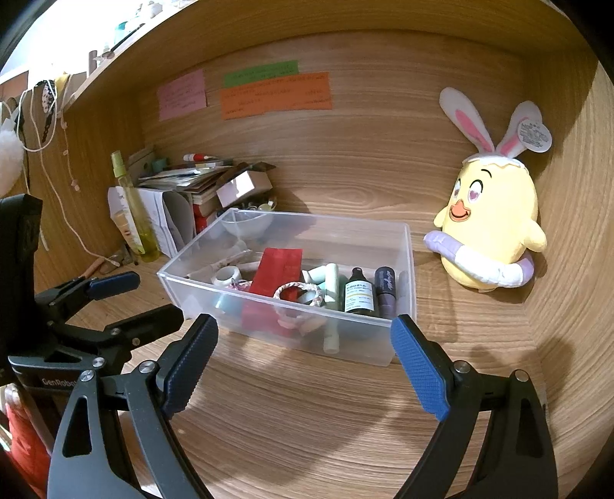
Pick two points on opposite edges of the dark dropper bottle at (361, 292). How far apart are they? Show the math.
Real size ≈ 2.9 cm
Edge pixels: (344, 292), (372, 292)
Size in pixels = 372 − 344 = 28 px
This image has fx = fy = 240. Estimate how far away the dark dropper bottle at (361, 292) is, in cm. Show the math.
Distance from the camera = focal length × real size / size in pixels = 240 × 2.9 / 28 = 24.9 cm
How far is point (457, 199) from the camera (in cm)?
25.2
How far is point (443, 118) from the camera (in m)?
0.266
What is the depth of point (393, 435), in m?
0.145
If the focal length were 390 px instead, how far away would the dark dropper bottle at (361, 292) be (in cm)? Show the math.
Distance from the camera = focal length × real size / size in pixels = 390 × 2.9 / 28 = 40.4 cm
